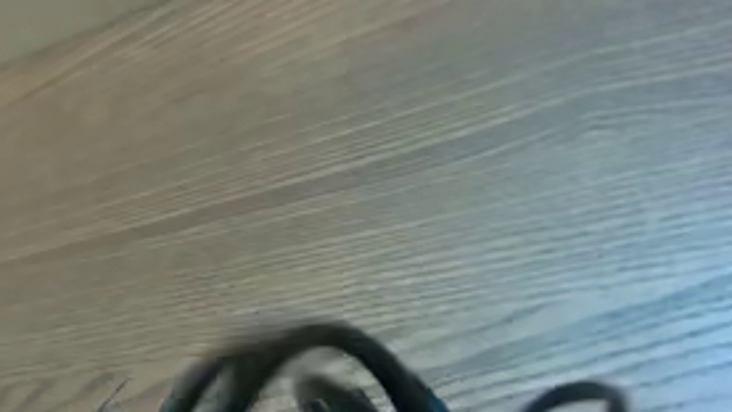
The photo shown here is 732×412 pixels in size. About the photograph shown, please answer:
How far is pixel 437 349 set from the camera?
18.22 inches

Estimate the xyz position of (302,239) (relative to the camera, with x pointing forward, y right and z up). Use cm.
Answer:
(50.6, -3.8, -1.9)

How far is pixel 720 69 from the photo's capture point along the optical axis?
1.498ft

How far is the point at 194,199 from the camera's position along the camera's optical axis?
54.1cm

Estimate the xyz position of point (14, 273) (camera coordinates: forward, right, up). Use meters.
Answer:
(0.575, -0.247, -0.049)

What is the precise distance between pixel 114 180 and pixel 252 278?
0.131 m

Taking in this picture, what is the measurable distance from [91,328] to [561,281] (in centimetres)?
28.6

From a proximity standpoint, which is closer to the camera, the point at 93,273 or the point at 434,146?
the point at 434,146

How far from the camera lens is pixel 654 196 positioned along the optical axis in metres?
0.450

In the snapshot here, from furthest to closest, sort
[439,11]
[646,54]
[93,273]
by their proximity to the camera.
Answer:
1. [93,273]
2. [439,11]
3. [646,54]

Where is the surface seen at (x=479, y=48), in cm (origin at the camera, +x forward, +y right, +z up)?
(50.2, 6.1, 8.9)

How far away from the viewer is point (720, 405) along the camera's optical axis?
417mm

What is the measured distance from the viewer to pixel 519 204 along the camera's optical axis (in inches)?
18.50

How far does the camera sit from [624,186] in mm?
455

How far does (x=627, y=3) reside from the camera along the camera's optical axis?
0.481m

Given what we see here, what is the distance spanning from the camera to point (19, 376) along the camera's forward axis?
0.547m

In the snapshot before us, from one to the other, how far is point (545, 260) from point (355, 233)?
101mm

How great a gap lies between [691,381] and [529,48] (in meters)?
0.184

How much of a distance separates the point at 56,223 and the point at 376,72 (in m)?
0.244

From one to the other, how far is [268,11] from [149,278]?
0.191 meters

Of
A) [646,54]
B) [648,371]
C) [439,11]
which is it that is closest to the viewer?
[648,371]

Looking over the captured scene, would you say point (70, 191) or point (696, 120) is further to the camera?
point (70, 191)

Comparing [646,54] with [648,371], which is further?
[646,54]
